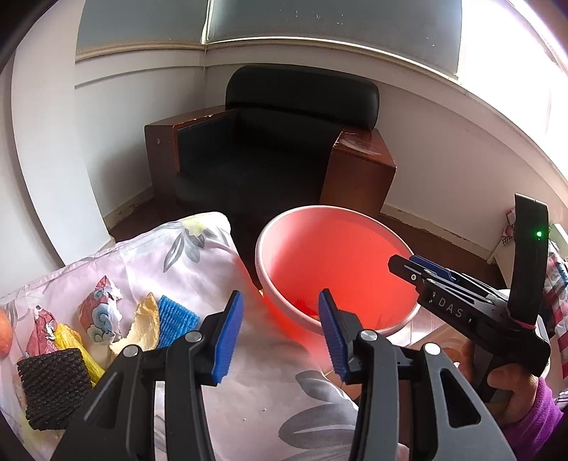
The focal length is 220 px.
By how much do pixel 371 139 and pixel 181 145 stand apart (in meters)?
0.72

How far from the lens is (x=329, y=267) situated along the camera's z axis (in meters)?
0.40

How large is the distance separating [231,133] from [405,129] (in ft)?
3.13

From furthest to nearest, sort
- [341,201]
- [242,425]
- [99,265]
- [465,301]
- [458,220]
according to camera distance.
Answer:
[458,220] → [341,201] → [99,265] → [242,425] → [465,301]

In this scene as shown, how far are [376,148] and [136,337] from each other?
2.457 feet

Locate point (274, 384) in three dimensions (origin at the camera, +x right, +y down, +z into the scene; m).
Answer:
(-0.008, 0.135, 0.173)

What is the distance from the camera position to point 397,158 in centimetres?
110.4

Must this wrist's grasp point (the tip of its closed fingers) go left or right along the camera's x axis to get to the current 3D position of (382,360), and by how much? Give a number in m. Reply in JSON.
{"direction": "right", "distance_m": 0.034}

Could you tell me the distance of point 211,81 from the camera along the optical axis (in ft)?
3.97

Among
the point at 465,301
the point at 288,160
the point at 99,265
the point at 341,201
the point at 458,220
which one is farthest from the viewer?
the point at 458,220

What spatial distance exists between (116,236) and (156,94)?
0.85 metres

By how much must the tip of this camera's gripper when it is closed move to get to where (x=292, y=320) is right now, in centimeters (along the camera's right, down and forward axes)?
(1.0, 4.2, 7.0)

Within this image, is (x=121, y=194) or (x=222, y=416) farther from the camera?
(x=121, y=194)

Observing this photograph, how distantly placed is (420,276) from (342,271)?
0.24 metres

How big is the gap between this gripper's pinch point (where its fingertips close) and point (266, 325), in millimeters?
99

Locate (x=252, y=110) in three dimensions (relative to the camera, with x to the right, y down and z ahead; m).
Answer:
(-0.157, -0.682, 0.990)

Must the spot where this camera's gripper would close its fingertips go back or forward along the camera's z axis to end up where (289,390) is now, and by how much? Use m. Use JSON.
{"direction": "forward", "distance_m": 0.038}

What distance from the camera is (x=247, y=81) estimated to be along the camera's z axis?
94.4cm

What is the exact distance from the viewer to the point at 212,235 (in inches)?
11.84

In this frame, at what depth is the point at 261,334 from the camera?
0.20 m

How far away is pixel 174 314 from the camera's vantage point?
0.20 metres

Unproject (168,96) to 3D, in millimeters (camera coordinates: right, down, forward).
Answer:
(-712, -898, 1010)

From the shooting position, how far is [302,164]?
932mm

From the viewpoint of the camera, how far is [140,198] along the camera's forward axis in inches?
44.75

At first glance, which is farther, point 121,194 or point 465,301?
point 121,194

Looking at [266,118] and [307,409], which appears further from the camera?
[266,118]

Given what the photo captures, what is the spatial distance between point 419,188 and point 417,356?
1.41 meters
